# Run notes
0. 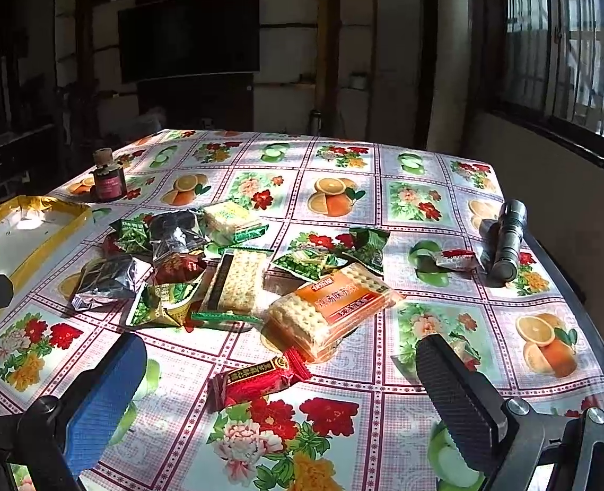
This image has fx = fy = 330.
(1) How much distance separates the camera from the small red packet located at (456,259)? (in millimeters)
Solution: 359
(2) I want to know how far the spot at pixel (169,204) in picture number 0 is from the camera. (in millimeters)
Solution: 496
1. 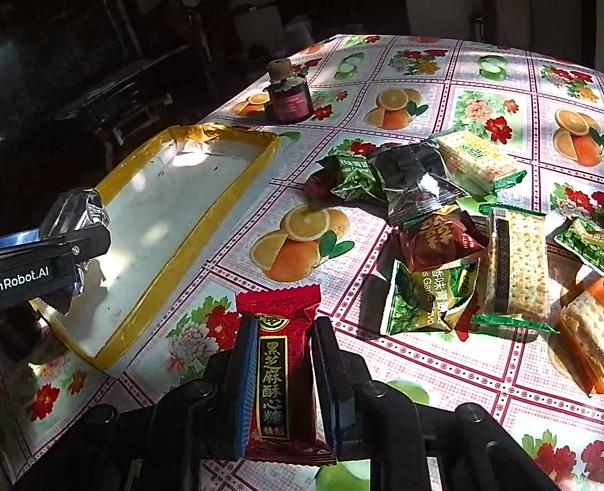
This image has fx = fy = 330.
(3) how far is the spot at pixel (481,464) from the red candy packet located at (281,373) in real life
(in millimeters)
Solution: 70
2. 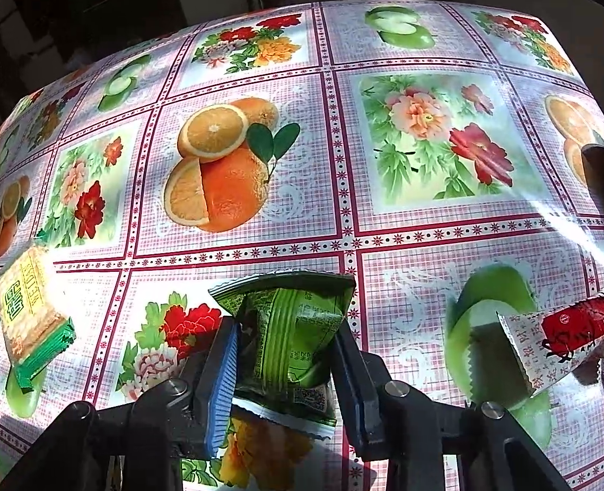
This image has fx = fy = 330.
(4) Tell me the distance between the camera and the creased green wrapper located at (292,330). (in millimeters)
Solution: 107
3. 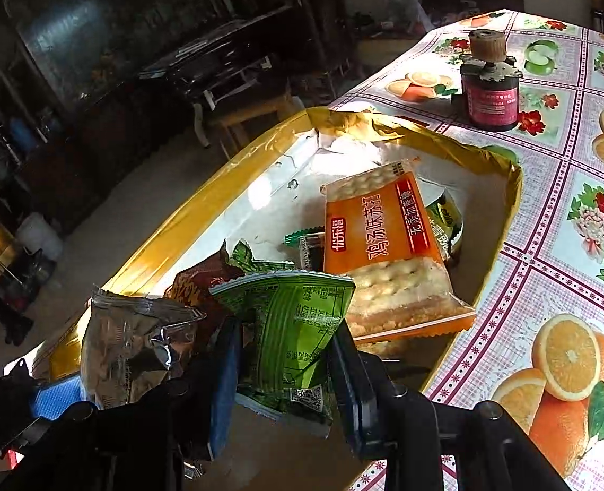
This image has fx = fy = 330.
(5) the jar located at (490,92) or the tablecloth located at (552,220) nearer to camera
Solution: tablecloth
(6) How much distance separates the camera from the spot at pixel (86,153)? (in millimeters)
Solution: 2205
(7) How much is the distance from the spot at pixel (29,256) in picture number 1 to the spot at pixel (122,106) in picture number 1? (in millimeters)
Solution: 1791
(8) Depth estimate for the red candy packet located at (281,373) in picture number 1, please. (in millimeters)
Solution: 103
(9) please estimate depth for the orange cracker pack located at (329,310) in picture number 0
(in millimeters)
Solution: 274
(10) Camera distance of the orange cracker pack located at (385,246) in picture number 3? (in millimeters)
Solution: 151
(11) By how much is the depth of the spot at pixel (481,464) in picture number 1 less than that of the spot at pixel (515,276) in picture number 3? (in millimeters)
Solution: 118
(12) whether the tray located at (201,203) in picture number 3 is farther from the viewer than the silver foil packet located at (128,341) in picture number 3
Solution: yes
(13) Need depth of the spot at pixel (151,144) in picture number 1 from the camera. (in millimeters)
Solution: 399
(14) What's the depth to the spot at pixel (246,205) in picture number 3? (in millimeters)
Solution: 263
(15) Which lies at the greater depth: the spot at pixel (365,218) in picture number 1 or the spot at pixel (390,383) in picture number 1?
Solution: spot at pixel (365,218) in picture number 1
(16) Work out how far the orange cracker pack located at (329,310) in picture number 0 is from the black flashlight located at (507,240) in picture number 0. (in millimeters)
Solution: 270
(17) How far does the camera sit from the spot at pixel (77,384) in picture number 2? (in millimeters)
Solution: 128
